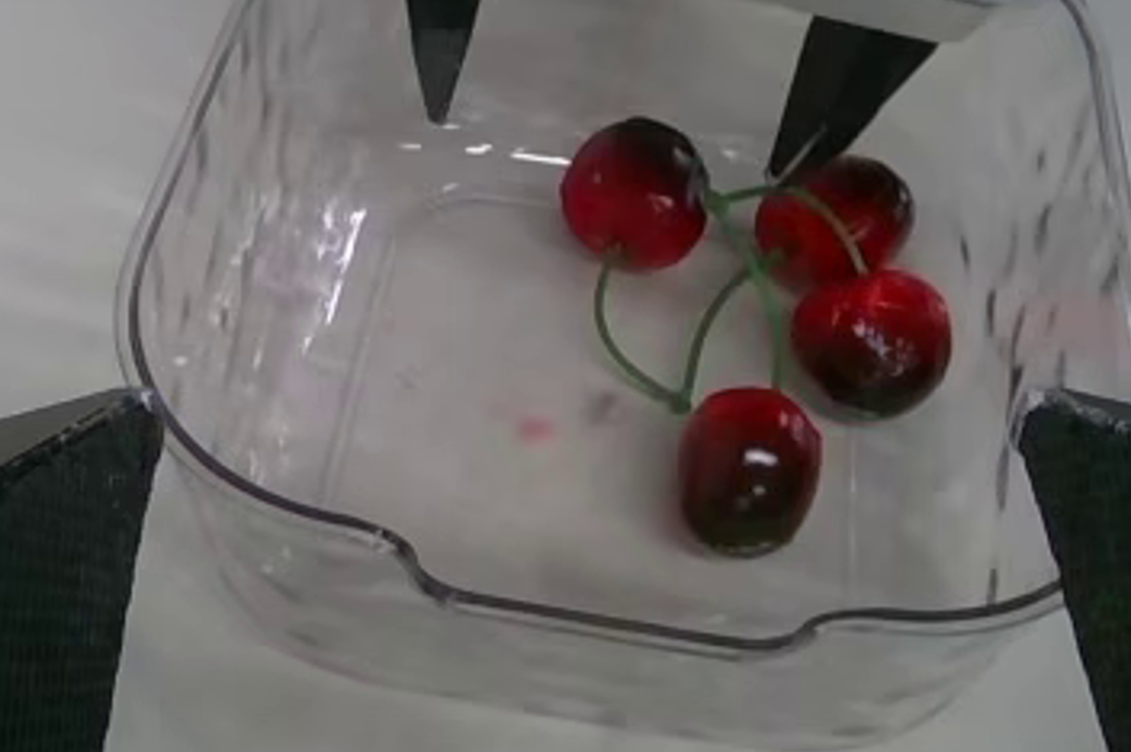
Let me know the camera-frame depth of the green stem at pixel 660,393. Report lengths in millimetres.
Its depth is about 264 millimetres.

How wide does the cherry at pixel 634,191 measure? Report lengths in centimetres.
I'd put it at 3.0 centimetres.

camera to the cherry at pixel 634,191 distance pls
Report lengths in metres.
About 0.268 metres from the camera.

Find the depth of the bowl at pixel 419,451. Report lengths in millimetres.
The depth is 255 millimetres.

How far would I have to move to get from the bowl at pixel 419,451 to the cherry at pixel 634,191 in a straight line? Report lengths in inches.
Approximately 2.8 inches.

